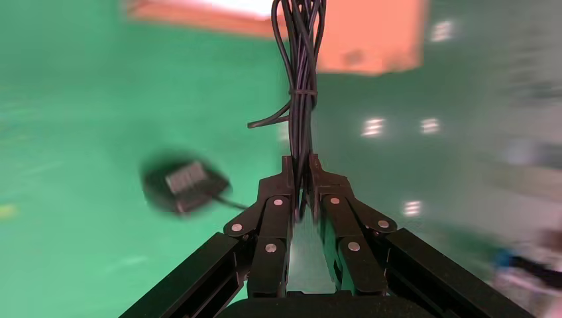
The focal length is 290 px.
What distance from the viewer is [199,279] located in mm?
79

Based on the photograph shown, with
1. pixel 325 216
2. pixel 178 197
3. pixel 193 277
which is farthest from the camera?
pixel 178 197

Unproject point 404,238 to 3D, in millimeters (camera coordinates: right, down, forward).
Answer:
(40, 25, 95)

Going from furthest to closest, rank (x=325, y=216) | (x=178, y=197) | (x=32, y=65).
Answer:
(x=178, y=197), (x=32, y=65), (x=325, y=216)

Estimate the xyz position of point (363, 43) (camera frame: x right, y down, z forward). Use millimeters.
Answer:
(106, -157, 379)

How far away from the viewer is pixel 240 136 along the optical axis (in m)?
0.35

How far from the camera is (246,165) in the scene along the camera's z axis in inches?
14.49

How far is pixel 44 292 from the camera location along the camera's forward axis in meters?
0.27

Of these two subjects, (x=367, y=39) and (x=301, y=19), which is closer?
(x=301, y=19)

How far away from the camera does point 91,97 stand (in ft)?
0.85

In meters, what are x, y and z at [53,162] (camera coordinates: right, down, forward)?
(-0.204, 0.000, 0.255)

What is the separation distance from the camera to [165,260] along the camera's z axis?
1.096 feet

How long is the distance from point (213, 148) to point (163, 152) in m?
0.06

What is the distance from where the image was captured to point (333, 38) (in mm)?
356

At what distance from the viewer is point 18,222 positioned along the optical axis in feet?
0.82

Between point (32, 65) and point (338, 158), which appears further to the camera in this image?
point (338, 158)

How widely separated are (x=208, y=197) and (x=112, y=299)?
0.15 metres

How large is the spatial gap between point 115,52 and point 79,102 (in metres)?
0.06

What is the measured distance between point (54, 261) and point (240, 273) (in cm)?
27.3

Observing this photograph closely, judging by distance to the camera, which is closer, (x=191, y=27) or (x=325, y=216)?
(x=325, y=216)

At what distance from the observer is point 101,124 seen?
26.8 centimetres

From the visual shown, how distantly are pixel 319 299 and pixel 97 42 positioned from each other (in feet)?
0.95

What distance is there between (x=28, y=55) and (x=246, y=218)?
9.87 inches
